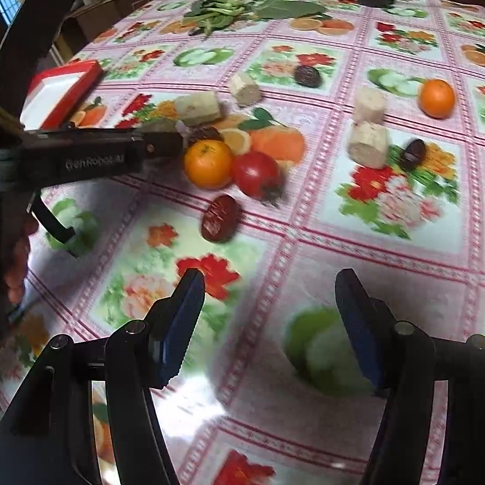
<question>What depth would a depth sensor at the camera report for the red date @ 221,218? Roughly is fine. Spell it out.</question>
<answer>Six inches.</answer>
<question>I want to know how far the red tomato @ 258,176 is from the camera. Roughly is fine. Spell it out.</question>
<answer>Seven inches.</answer>
